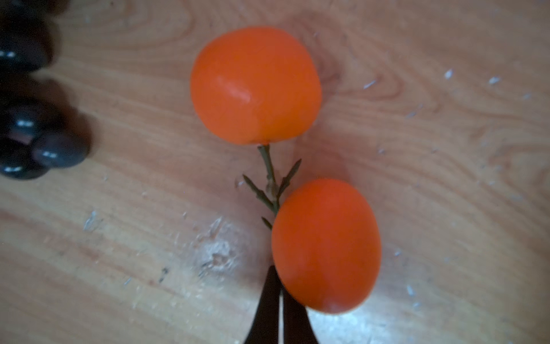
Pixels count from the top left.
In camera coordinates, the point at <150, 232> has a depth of 10 centimetres.
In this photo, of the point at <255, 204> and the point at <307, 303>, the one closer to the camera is the point at <307, 303>.
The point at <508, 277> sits 9 centimetres from the camera.
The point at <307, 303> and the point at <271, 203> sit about 4 centimetres from each other.
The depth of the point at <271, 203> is 9 centimetres.
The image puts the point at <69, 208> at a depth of 11 centimetres.
